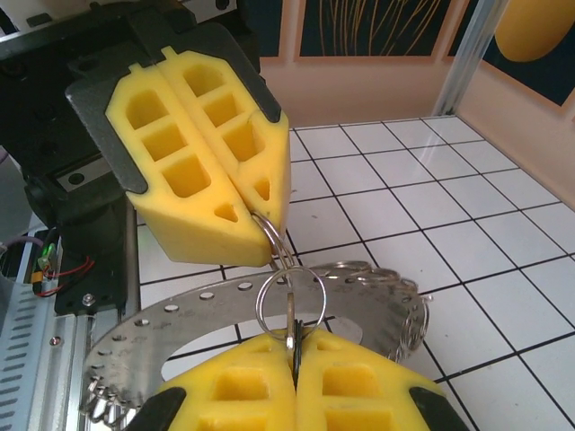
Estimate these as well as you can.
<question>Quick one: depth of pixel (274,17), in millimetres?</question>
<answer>approx. 623 millimetres</answer>
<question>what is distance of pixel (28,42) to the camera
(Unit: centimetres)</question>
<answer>approx. 10.3 centimetres</answer>
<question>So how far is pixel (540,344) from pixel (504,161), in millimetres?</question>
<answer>approx. 409 millimetres</answer>
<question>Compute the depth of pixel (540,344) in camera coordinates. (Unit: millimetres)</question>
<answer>approx. 415 millimetres</answer>
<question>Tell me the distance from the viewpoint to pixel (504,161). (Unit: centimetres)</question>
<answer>approx. 69.8 centimetres</answer>
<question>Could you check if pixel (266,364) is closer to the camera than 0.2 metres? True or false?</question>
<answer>true</answer>
